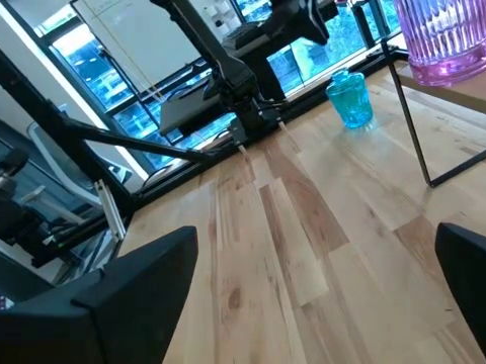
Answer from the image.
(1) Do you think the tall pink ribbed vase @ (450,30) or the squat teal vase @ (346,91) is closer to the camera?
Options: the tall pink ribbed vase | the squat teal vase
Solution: the tall pink ribbed vase
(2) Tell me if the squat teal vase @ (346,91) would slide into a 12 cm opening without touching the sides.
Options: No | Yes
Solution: Yes
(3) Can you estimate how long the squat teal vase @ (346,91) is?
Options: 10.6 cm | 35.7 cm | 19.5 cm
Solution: 10.6 cm
